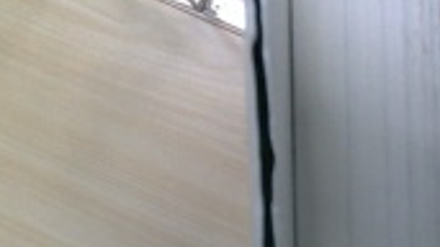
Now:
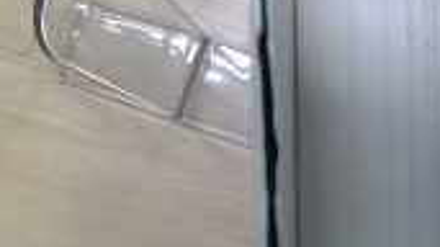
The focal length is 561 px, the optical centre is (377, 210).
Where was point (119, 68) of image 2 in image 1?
out of view
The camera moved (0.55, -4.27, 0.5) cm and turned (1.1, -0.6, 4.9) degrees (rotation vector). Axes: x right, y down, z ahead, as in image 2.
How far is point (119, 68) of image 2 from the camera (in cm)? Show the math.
In image 1: out of view, so can't triangulate
Depth by eye ~ 30.0 cm
